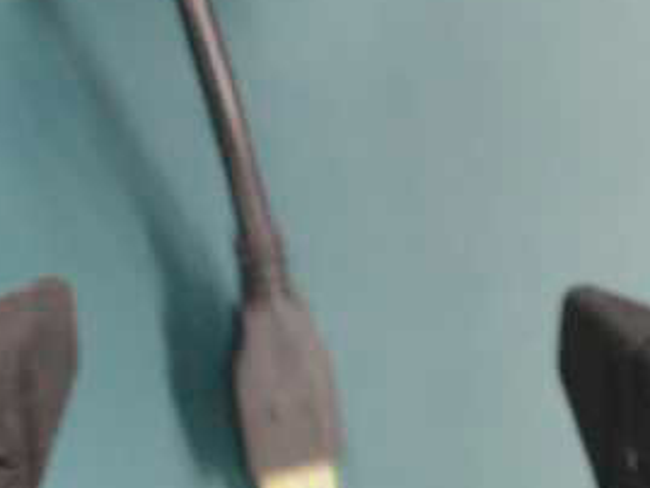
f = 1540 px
- Guess how far the plug located at (291, 416) is from the lens. I need it in centimeters.
= 24.5
- What's the range from the camera to the surface at (370, 259) in centimeters?
= 26.0
- 12cm: is the surface at (380, 455) farther than that from the camera? Write 1 for yes and 0 for no.
= 1
- From the camera, how far is the surface at (421, 64) in centimeters?
= 26.5
- Quick one: depth of the surface at (395, 3) in centimeters?
= 26.5
- From the camera, how far is the surface at (508, 150) in centimeters?
= 26.6
- What's the as-the-crow-flies distance from the surface at (395, 3) to the plug located at (291, 416) in centimeters?
= 7.4
